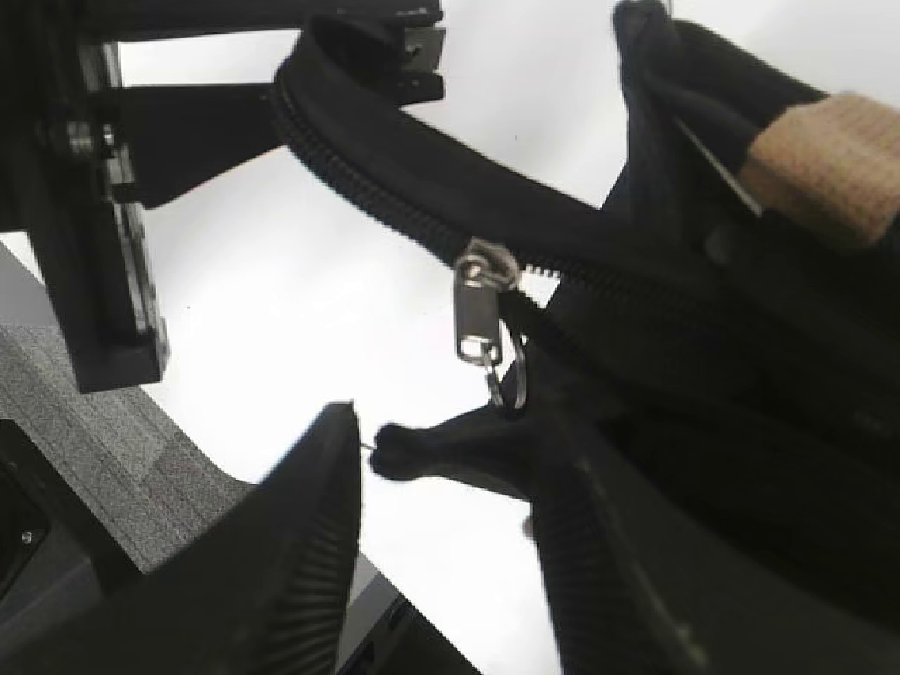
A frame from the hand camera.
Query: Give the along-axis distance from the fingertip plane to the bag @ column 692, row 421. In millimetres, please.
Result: around 9 mm
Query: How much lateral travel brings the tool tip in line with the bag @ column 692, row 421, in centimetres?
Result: right: 4.7 cm
